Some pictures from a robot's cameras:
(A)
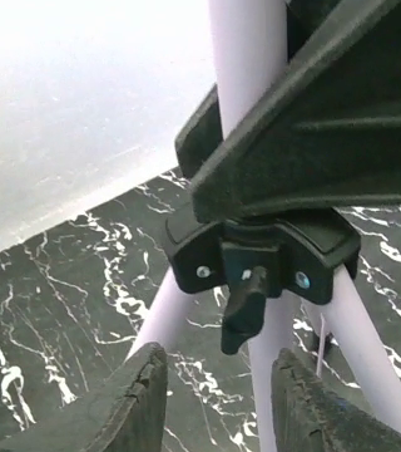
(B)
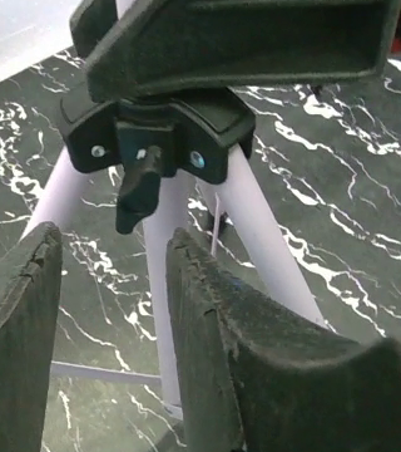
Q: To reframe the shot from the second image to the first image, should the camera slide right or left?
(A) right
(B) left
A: B
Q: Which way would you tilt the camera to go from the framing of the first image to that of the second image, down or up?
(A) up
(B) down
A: B
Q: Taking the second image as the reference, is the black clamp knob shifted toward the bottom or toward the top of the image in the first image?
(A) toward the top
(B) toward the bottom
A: B
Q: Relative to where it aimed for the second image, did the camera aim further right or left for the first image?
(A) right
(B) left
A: B
